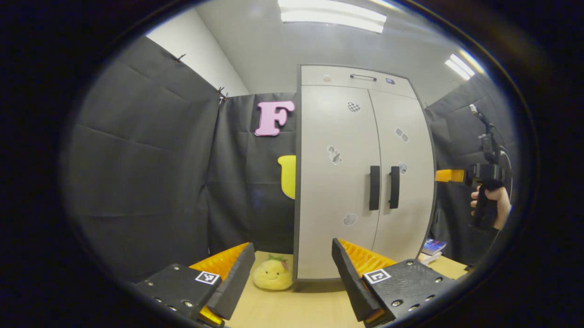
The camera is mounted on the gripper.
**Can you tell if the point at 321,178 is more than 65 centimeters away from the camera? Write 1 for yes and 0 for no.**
0

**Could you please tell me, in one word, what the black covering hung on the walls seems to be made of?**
Fabric

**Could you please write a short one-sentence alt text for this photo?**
A wide-angle view from between two gripper fingers shows a pale two-door cabinet, a pink letter F and a smiling yellow plush toy.

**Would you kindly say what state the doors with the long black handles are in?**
Both shut

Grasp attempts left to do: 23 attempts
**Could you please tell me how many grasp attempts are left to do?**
There are 23 grasp attempts left to do.

